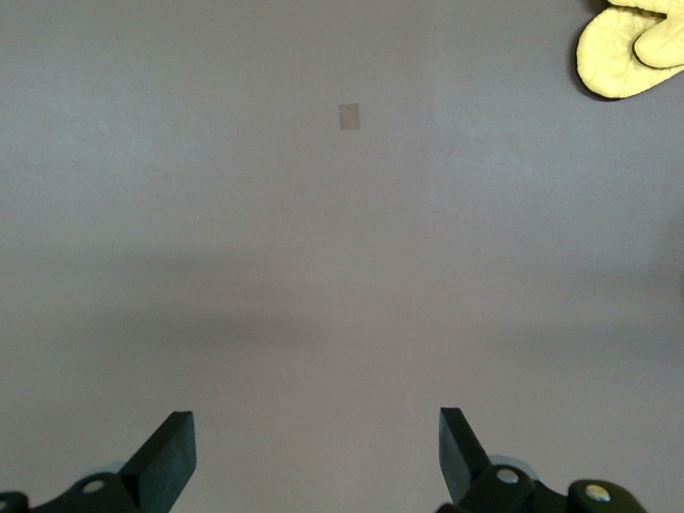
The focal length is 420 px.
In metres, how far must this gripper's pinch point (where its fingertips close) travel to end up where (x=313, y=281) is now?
0.36

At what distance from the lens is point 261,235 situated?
1.694 ft

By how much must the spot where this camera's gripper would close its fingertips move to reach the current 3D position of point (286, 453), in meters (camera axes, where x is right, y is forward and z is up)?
(-0.070, 0.400, -0.201)

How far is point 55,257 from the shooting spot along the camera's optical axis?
0.52 metres

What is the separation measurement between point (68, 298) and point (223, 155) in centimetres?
27.7

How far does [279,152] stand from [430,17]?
23.4 centimetres

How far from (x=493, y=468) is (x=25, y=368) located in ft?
2.12

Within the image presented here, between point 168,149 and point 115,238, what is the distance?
0.13 metres

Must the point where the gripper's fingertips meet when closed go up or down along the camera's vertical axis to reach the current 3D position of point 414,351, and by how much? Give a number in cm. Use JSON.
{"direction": "down", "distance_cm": 5.4}

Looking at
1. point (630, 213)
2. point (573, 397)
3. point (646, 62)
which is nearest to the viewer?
point (646, 62)

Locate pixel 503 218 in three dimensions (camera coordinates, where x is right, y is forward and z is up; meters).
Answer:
(0.196, 0.510, 0.053)

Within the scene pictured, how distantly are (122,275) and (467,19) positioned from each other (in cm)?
52.3

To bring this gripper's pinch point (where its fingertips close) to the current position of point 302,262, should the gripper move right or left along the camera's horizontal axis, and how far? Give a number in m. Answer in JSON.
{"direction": "left", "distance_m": 0.043}

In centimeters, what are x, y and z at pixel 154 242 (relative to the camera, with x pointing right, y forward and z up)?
(-24.1, 52.0, 2.4)

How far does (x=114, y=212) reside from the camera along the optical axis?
514mm

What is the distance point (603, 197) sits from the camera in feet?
1.65

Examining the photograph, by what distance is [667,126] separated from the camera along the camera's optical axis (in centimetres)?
49.1

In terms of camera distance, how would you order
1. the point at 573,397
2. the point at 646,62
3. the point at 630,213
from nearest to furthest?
the point at 646,62, the point at 630,213, the point at 573,397

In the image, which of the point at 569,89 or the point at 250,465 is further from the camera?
the point at 250,465

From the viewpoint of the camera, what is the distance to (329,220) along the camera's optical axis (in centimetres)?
51.2

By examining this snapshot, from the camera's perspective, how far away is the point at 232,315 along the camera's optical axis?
21.00 inches

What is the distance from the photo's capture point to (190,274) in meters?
0.53

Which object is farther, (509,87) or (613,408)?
(613,408)

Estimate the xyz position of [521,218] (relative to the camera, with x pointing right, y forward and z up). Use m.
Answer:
(0.217, 0.510, 0.053)

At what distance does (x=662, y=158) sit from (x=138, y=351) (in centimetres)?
70.1

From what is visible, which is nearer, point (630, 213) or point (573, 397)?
point (630, 213)

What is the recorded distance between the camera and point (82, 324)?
1.765ft
